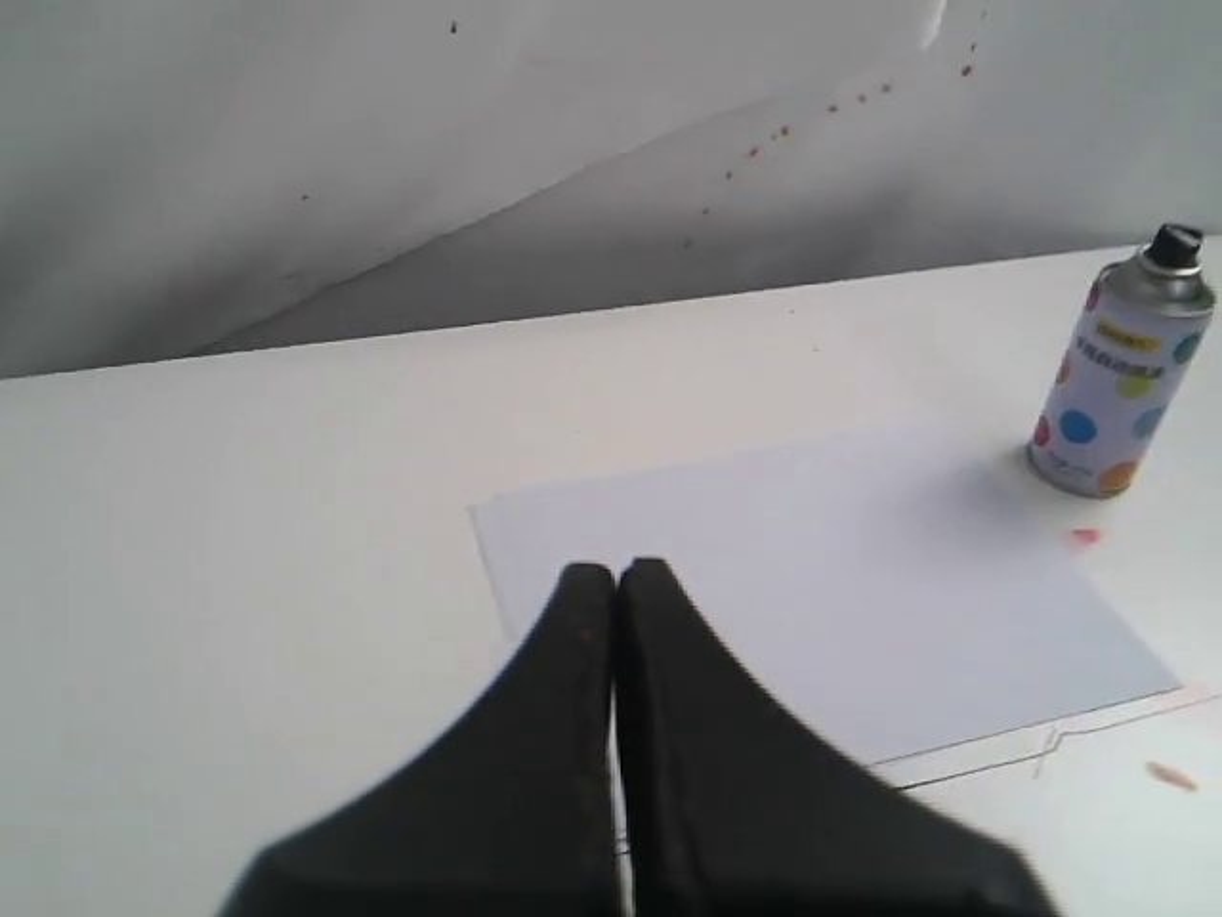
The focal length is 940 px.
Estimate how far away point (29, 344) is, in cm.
70.5
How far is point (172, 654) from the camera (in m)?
0.466
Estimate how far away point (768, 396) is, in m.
0.644
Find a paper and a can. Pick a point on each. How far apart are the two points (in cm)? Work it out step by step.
Paper: pixel (888, 591), depth ≈ 51.3 cm
Can: pixel (1148, 310), depth ≈ 49.6 cm
Difference in the image plane ≈ 19.8 cm
Depth difference = 51.3 - 49.6 = 1.7 cm
Straight-line distance = sqrt(difference in the image plane^2 + depth difference^2) = sqrt(19.8^2 + 1.7^2) = 19.9 cm
